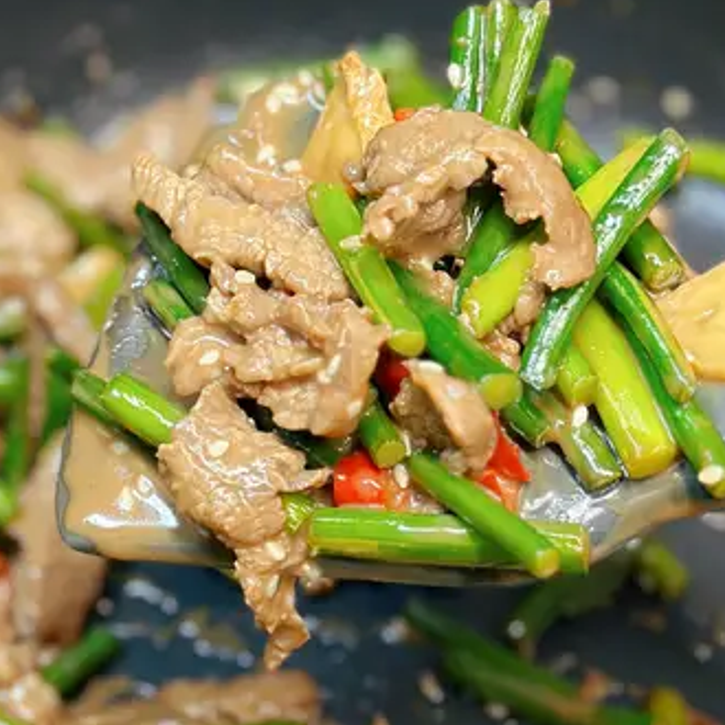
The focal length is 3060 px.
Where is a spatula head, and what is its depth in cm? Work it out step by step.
Pixel: (159, 537)
Edges: (67, 449), (690, 510)
Apparent span = √((690 - 67)² + (510 - 449)²) = 626 px
Actual span ≈ 9.5 cm
Depth = focal length × actual span / apparent span = 3060 × 9.5 / 626 = 46.4 cm
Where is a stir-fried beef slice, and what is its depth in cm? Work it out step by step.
Pixel: (242, 506)
Edges: (201, 394), (297, 647)
Apparent span = √((297 - 201)² + (647 - 394)²) = 271 px
Actual span ≈ 4.0 cm
Depth = focal length × actual span / apparent span = 3060 × 4.0 / 271 = 45.2 cm
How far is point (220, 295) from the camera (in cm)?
45.9
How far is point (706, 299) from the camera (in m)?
0.467
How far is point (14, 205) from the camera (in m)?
0.598
